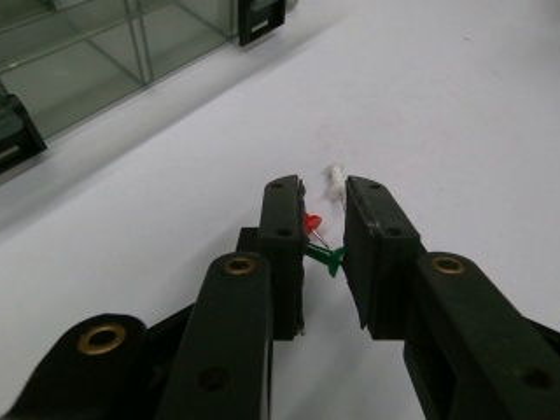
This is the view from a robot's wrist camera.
From the viewpoint of this photo, the spot at pixel x=373, y=375 is 0.111 meters away.
As for the white pushpin at x=335, y=186 and the spot at pixel x=135, y=349, the farther away is the white pushpin at x=335, y=186.
The spot at pixel x=153, y=354 lies at roughly 0.064 meters from the camera.
Comparing the spot at pixel x=170, y=301 with the spot at pixel x=380, y=259, the object at greater depth is the spot at pixel x=170, y=301.
The spot at pixel x=172, y=230 sits 0.127 meters from the camera.
